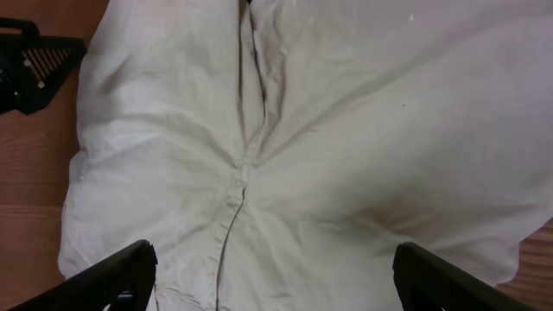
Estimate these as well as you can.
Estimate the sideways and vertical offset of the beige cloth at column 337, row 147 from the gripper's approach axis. right: 5.9 cm, down: 3.4 cm
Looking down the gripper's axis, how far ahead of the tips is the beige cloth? 17.5 cm
